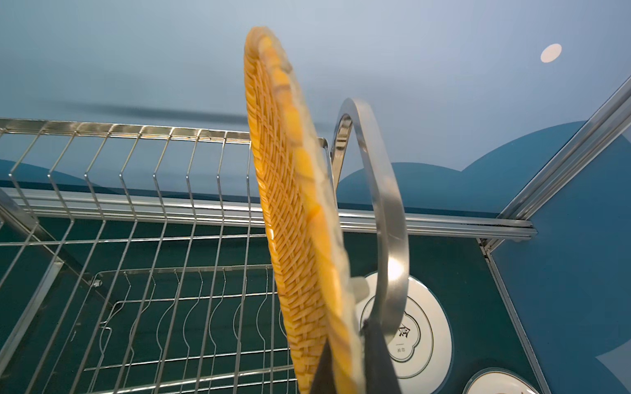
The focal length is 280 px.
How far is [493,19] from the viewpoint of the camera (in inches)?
12.32

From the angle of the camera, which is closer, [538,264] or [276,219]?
[276,219]

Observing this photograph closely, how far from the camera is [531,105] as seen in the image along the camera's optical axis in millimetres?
401

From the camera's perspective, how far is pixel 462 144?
1.510 feet

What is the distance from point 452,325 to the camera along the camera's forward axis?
514 millimetres

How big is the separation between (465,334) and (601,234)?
0.28 m

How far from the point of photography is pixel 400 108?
0.41 metres

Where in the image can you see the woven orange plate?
(288, 213)

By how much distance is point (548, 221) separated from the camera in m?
0.51

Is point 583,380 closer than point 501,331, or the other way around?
point 583,380

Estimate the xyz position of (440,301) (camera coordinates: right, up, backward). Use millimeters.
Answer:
(252, -193, -538)

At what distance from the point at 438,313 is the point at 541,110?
1.223 ft

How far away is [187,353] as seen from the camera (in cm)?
44.8

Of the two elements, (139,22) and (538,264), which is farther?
(538,264)

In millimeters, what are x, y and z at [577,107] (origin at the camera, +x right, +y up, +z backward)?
(424, 134, -403)

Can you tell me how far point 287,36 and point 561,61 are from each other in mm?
378

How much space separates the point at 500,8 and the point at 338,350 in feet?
1.32

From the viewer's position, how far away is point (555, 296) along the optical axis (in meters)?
0.47
